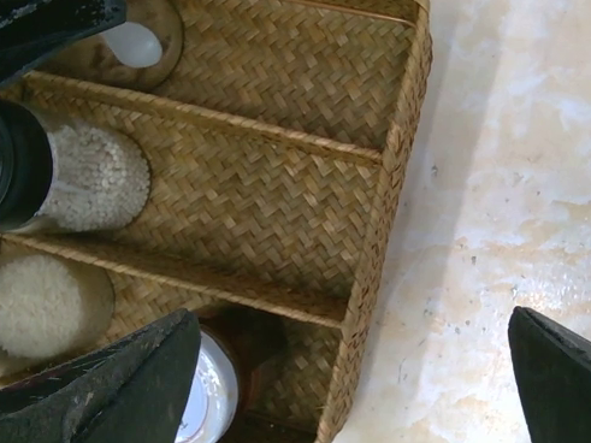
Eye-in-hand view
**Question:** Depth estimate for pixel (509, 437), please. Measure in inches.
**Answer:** 11.2 in, roughly.

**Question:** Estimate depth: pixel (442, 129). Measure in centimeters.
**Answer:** Its depth is about 29.8 cm.

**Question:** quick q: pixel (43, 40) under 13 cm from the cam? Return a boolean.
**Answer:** False

